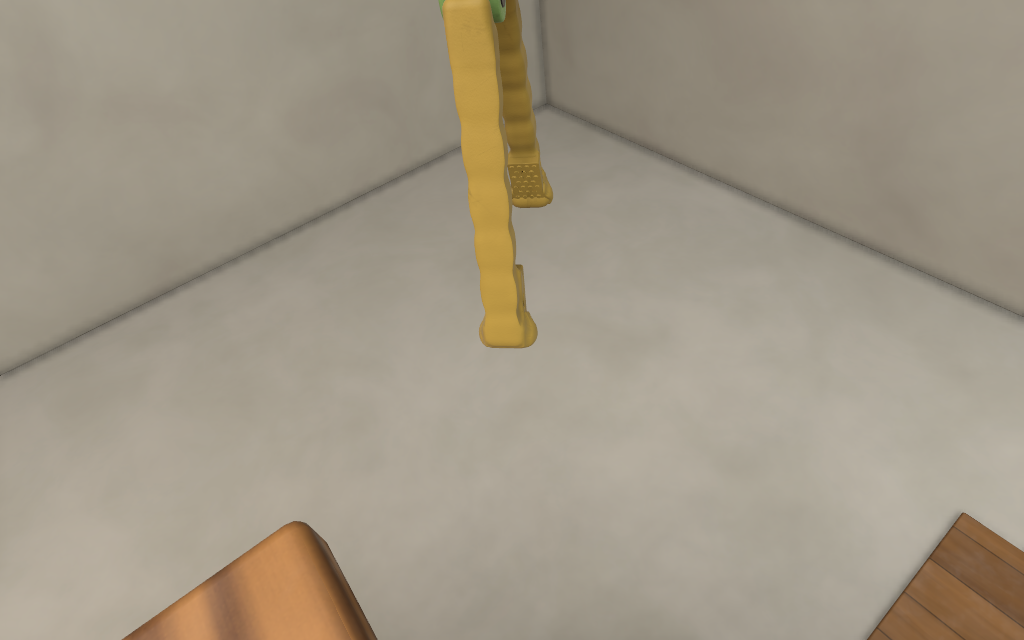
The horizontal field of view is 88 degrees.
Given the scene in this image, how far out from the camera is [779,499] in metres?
0.97

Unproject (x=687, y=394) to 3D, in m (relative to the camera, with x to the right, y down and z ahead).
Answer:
(0.381, 0.162, 1.146)

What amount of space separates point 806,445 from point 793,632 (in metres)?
0.35

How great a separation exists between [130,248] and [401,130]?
879 mm

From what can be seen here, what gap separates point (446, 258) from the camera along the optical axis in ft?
5.09

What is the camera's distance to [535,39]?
192.8cm

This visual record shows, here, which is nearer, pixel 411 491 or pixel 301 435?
pixel 411 491

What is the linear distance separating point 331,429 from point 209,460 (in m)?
0.28

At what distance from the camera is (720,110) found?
4.941 feet

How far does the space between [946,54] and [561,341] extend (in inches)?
37.96

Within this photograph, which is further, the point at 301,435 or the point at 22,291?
the point at 22,291

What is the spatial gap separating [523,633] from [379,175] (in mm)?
1478

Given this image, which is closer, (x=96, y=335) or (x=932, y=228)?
(x=932, y=228)

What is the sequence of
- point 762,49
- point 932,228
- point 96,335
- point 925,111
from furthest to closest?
point 96,335, point 762,49, point 932,228, point 925,111

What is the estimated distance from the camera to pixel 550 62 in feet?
6.48

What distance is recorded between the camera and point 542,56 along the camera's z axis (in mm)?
1988

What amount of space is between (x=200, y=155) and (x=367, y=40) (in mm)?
582

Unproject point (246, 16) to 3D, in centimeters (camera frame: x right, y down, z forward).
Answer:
(-67.9, -77.7, 135.1)

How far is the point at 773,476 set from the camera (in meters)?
1.00

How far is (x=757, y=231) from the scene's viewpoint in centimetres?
146.9

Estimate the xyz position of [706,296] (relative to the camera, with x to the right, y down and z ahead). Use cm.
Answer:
(49.0, -5.9, 133.0)

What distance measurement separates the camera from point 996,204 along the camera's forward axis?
1.10 meters

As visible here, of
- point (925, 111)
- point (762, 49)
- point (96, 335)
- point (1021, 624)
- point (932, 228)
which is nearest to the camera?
point (1021, 624)
